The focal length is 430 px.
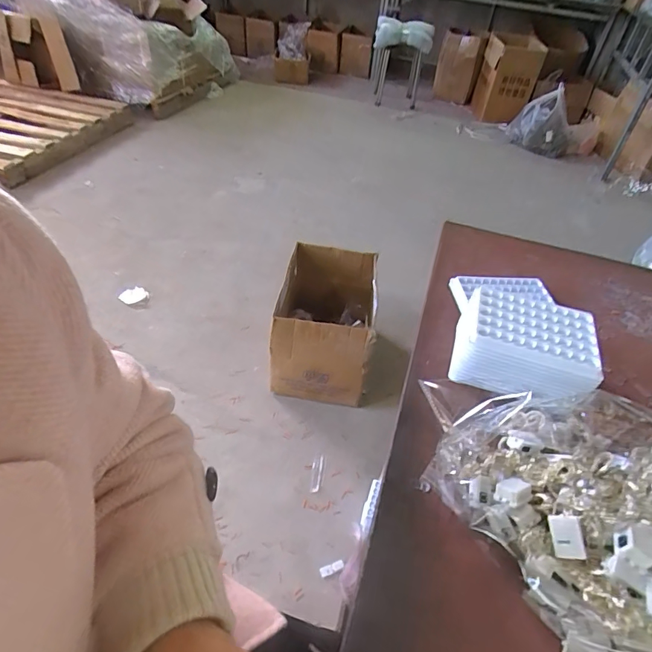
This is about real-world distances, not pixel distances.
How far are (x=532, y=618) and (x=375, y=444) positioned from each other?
88.8 cm

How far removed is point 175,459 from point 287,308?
3.721ft

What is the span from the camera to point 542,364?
0.429m

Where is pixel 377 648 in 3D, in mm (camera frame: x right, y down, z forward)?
(36, 226, 303)

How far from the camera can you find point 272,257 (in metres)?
1.862

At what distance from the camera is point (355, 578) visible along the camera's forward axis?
0.692m

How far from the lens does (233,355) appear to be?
1434mm

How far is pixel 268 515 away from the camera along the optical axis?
3.556 feet

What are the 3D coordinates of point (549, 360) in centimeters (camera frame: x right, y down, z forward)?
(22.1, 3.4, 42.8)

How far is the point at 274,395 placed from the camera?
4.309ft

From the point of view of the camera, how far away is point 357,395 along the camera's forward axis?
125.9cm

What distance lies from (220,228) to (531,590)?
1.890m

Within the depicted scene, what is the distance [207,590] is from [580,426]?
1.141 feet

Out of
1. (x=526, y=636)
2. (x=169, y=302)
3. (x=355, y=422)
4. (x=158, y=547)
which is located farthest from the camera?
(x=169, y=302)

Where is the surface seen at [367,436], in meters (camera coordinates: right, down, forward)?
(0.118, 0.312, 1.221)

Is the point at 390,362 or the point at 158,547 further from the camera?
the point at 390,362

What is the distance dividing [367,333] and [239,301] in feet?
2.074

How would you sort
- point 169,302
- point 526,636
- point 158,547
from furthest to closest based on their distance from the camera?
point 169,302 > point 526,636 > point 158,547

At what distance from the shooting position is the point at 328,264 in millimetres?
1421

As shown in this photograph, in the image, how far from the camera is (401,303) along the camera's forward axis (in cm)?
155.6

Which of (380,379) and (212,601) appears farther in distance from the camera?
(380,379)

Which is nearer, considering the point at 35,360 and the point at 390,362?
the point at 35,360

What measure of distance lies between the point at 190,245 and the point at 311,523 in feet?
4.325
